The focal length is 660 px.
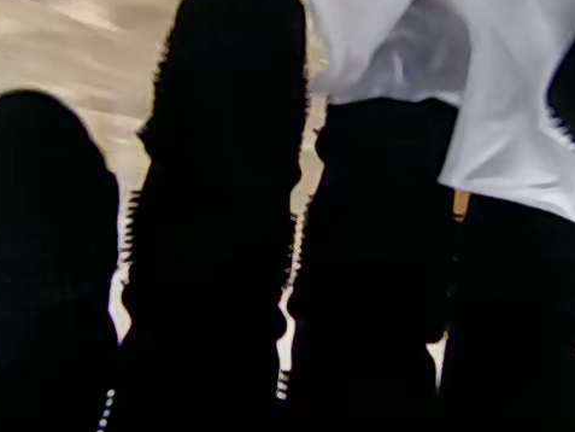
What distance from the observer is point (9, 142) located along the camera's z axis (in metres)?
0.084

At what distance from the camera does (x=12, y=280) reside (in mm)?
86

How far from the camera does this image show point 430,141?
0.322 ft

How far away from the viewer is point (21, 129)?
8.5cm

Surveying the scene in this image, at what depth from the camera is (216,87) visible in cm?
8.8

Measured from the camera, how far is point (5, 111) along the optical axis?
0.086 metres
